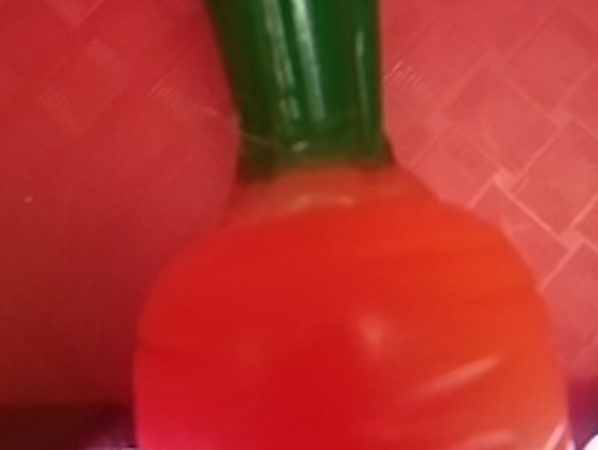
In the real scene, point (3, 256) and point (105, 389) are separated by 1.7 centimetres, point to point.
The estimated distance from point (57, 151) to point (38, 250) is 1.0 centimetres.
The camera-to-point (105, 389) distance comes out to 7.3 centimetres.
